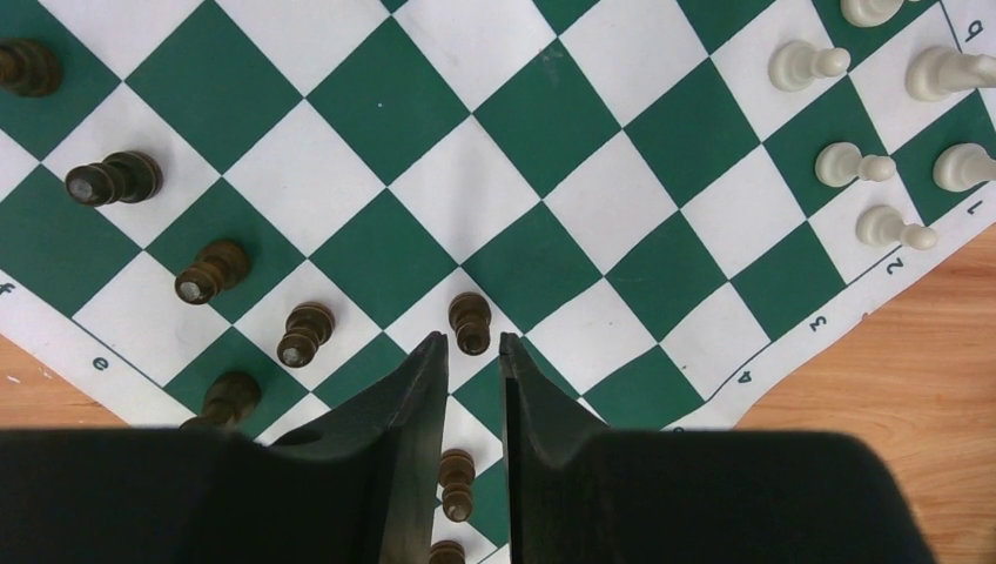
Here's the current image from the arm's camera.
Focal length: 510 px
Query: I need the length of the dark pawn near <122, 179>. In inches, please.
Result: 1.0 inches
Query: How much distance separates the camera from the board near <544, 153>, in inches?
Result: 6.8 inches
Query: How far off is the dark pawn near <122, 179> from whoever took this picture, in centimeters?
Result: 14.4 centimeters
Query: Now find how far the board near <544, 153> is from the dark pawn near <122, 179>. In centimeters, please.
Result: 12.8 centimeters
